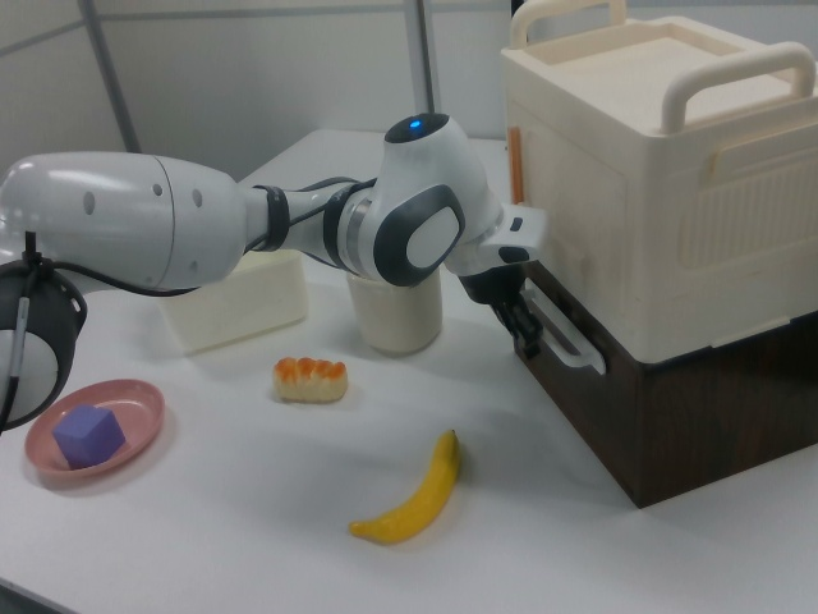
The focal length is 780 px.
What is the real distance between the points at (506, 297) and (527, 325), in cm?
4.2
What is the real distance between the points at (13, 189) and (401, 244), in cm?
33.9
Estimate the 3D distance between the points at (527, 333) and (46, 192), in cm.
53.9
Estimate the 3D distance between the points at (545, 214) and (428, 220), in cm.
15.8
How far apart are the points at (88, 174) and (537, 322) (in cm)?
52.1
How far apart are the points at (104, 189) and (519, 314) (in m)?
0.498
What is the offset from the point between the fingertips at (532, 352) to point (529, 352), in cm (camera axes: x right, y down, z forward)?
-0.6, -0.1, -2.0
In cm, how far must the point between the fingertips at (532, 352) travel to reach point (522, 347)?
2.7
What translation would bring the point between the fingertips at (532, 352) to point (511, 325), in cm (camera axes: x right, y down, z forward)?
-3.3, -3.6, -5.3
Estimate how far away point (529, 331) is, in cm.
90.0
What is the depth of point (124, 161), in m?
0.590
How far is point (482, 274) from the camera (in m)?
0.876
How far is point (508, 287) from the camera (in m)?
0.885
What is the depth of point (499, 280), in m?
0.878
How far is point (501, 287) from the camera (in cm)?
88.3
